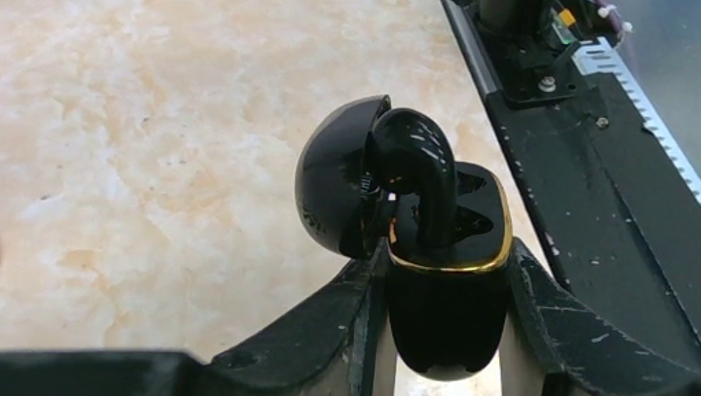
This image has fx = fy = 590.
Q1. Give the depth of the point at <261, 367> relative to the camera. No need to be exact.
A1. roughly 7cm

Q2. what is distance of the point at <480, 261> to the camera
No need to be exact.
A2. roughly 10cm

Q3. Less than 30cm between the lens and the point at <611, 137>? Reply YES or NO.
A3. NO

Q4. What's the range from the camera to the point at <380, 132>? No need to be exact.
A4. roughly 10cm

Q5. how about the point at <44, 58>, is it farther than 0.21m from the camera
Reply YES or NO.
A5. YES

